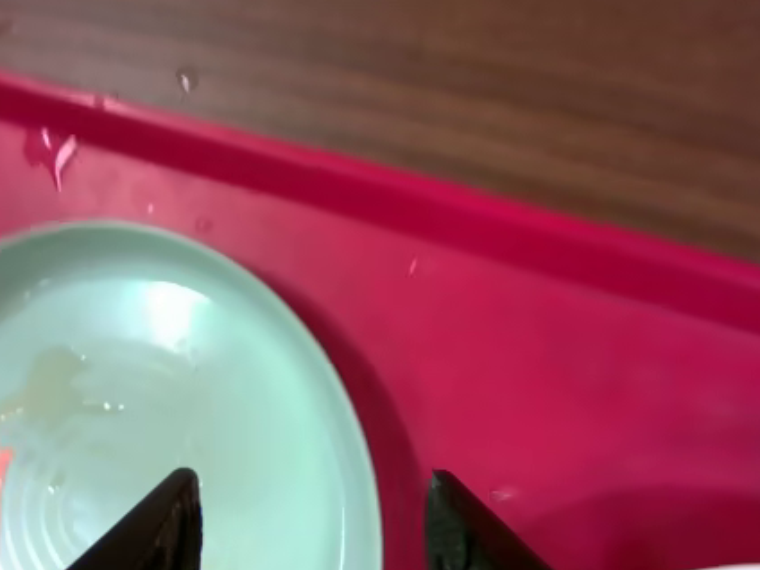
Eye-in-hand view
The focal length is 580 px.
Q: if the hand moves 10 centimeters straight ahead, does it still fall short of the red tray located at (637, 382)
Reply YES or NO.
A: NO
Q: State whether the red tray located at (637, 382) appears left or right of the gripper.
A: The red tray located at (637, 382)? right.
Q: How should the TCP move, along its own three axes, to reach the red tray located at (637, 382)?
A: It's 9.1 centimeters right, 2.1 centimeters down and 6.4 centimeters forward.
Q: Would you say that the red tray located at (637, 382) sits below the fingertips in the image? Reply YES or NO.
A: NO.
